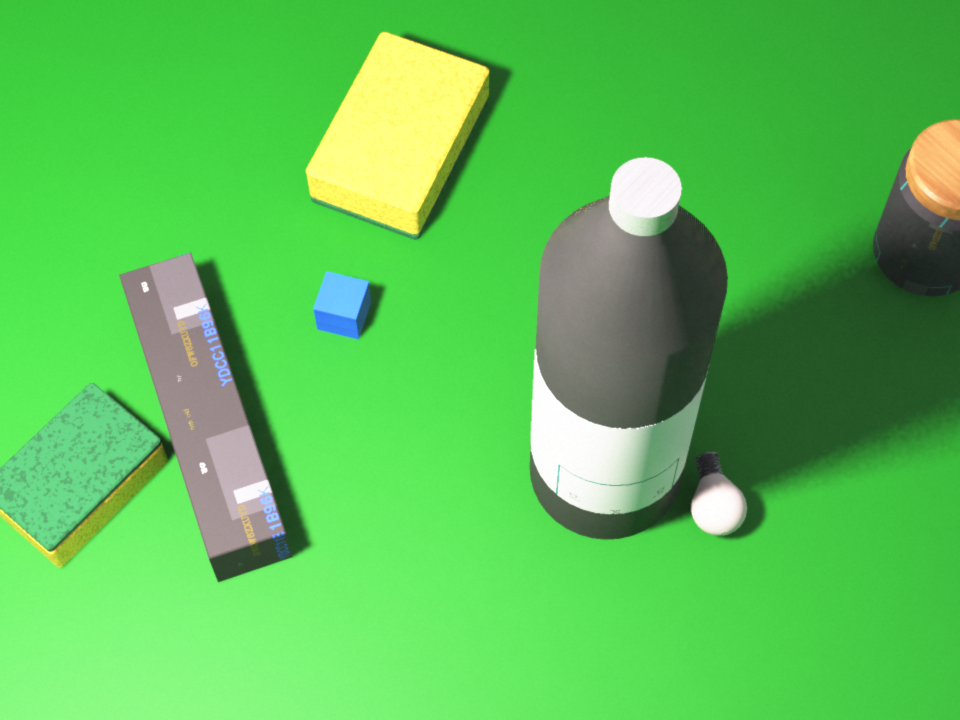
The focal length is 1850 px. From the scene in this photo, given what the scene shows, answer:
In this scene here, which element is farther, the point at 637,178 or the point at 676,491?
the point at 676,491

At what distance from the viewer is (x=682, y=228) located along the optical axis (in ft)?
2.694

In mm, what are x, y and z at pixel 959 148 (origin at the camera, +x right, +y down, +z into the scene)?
(271, -119, 1046)

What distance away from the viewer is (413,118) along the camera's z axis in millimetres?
1139

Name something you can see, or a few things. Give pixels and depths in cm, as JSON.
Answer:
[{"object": "cube", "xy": [342, 305], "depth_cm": 109.2}, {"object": "box", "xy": [205, 418], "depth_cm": 104.5}]

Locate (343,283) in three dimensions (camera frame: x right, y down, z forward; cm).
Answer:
(-8.1, -4.5, 109.9)

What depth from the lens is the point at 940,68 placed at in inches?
47.10

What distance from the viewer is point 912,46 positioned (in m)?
1.204

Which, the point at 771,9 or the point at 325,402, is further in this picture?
the point at 771,9

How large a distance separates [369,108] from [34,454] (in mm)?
294

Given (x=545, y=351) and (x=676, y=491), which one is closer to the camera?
(x=545, y=351)

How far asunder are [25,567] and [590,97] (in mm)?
457

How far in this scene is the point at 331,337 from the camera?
43.80 inches

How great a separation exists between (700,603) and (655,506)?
6.1 centimetres

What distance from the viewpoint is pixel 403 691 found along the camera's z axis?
40.01 inches

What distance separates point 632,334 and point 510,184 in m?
0.340

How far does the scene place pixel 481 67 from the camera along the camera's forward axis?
115.5 centimetres

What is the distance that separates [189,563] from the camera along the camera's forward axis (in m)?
1.050
